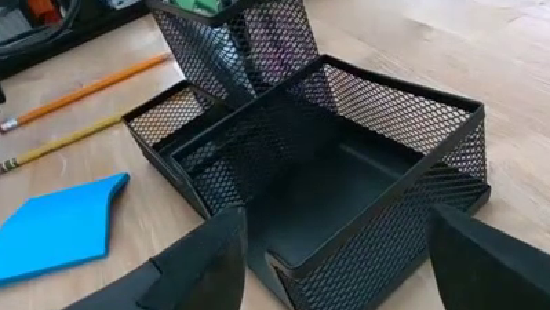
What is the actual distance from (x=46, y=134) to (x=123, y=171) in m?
0.141

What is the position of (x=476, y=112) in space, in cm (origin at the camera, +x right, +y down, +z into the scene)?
(7.9, -1.7, 17.2)

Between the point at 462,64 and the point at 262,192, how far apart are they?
0.528 feet

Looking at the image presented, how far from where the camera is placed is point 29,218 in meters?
0.295

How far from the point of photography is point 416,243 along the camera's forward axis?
0.597 ft

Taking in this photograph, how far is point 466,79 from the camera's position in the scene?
278 millimetres

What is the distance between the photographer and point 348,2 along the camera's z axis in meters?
0.437

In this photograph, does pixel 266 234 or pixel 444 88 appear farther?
pixel 444 88

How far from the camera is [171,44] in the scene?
296mm

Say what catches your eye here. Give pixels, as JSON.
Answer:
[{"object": "black mesh organizer", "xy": [320, 171]}]

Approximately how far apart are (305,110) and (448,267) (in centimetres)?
16.9

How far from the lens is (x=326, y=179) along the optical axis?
245 millimetres

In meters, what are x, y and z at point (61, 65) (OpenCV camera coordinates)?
(-0.267, -0.112, 0.566)

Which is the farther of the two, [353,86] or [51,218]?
[51,218]

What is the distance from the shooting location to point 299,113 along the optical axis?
0.829ft

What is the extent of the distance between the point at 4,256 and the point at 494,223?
27.3cm

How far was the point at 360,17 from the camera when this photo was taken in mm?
400

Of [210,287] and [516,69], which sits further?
[516,69]
